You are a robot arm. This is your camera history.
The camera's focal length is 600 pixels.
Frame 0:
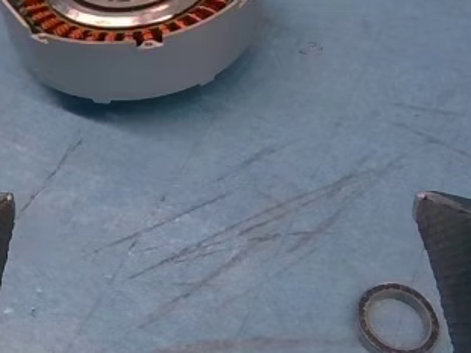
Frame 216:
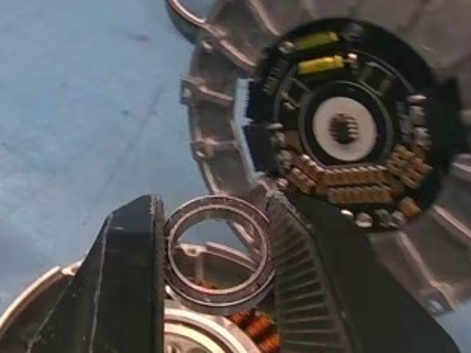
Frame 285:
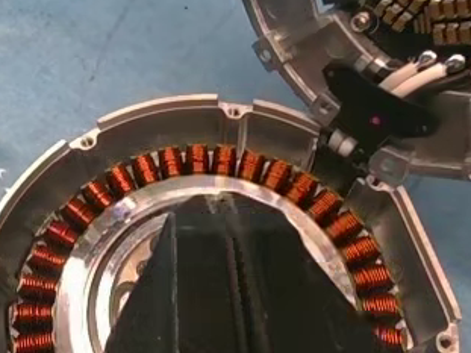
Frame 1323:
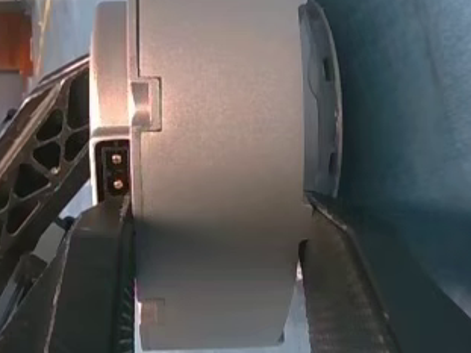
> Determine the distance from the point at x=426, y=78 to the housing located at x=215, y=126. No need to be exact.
~37 millimeters.
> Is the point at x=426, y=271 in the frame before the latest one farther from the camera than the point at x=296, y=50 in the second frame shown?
No.
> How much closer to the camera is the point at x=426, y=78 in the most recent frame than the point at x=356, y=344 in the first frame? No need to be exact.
61 millimeters.
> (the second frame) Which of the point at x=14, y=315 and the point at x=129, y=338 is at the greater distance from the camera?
The point at x=14, y=315.
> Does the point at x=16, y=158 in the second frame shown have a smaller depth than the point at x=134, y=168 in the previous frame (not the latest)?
No.
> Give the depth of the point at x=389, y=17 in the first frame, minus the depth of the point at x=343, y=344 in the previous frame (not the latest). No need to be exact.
175 millimeters.
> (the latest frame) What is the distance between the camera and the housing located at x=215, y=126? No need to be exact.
~89 millimeters.
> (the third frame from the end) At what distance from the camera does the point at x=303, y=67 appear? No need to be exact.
~153 millimeters.
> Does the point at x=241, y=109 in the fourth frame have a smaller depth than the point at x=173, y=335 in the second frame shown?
Yes.
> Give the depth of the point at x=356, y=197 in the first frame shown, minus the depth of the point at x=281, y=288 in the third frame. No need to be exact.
117 millimeters.
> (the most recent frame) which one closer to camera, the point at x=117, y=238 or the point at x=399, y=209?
The point at x=117, y=238.
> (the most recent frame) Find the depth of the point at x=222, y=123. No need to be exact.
~89 millimeters.
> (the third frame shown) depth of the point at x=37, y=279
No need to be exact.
~126 millimeters.
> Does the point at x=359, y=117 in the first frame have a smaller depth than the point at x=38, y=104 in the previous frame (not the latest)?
No.
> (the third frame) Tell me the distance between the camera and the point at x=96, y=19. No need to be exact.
~189 millimeters.
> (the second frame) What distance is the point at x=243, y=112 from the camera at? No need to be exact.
~171 millimeters.
